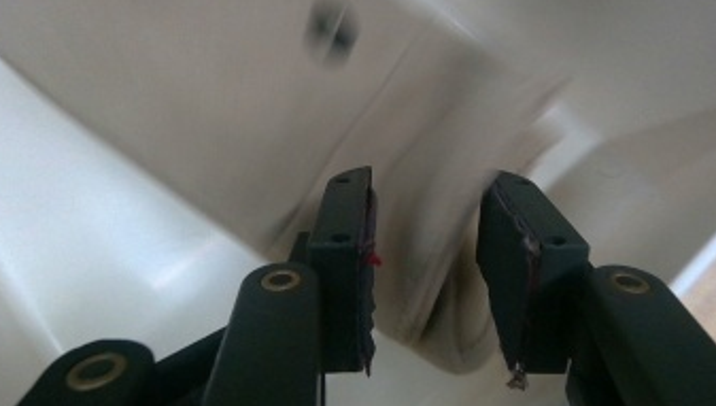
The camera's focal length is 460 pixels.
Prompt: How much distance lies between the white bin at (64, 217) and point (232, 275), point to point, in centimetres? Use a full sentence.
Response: The straight-line distance between the white bin at (64, 217) and point (232, 275) is 6.8 cm.

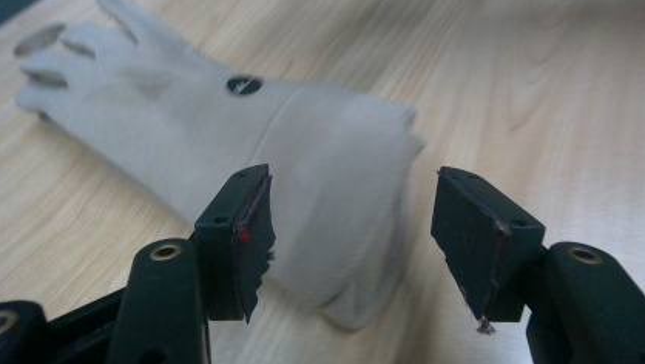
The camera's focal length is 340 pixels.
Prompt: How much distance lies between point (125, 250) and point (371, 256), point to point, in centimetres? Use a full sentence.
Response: The straight-line distance between point (125, 250) and point (371, 256) is 11.3 cm.

